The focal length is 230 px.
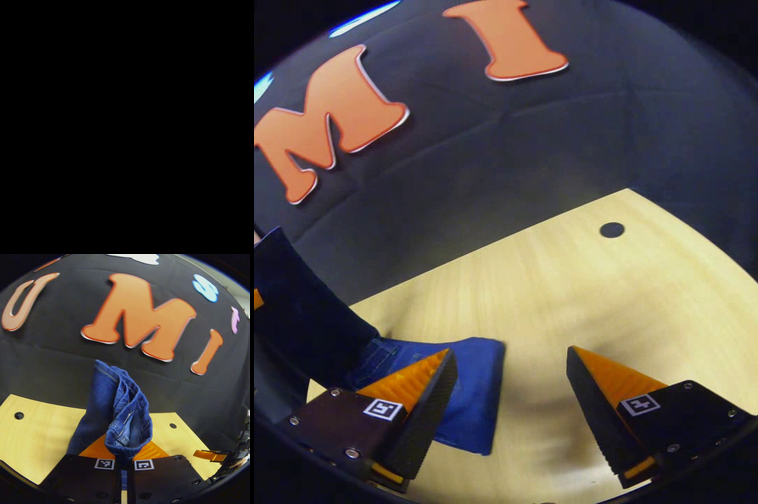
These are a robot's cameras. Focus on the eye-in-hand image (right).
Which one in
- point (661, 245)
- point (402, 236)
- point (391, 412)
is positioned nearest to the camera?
point (391, 412)

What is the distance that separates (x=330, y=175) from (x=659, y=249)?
699mm

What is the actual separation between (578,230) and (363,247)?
54.3cm

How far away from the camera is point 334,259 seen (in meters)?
0.515

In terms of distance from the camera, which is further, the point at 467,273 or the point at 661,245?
the point at 467,273

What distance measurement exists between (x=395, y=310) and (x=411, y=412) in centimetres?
58.0

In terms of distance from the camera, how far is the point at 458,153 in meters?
0.389

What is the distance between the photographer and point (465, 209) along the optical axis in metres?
0.496

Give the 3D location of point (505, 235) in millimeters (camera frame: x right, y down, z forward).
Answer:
(-3, -48, 579)

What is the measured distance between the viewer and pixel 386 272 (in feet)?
1.947

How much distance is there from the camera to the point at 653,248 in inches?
14.81

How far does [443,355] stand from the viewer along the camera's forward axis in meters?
0.136

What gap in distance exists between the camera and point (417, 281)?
61.3cm

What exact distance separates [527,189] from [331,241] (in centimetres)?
52.9

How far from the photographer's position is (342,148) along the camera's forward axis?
12.31 inches

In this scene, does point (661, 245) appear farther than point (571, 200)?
No

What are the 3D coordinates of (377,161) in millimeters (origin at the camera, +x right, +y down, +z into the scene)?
(-254, -206, 360)

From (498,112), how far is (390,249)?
451mm

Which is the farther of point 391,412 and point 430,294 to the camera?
point 430,294

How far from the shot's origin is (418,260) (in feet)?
1.914

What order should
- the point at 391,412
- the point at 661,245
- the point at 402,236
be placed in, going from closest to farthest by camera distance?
the point at 391,412 < the point at 661,245 < the point at 402,236

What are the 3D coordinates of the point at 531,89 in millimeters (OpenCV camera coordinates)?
(46, -339, 307)

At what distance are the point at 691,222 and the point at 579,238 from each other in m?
0.325
